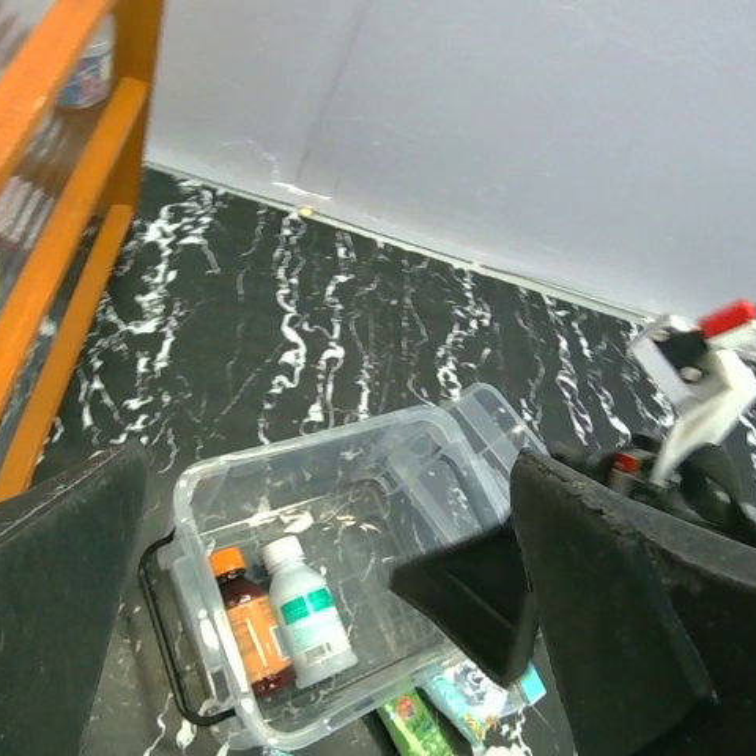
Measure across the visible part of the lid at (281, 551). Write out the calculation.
Actual size ≈ 2.8 cm
Opposite edges: (263, 560), (299, 544)
Size in the image = √((299 - 263)² + (560 - 544)²) = 39 px
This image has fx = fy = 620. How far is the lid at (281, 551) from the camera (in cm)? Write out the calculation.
Depth = focal length · actual size / size in the image = 620 · 2.8 / 39 = 44.5 cm
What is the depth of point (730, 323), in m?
0.231
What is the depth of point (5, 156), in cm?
22.3
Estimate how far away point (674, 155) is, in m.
0.656
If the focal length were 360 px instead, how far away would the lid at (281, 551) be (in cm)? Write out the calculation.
Depth = focal length · actual size / size in the image = 360 · 2.8 / 39 = 25.8 cm
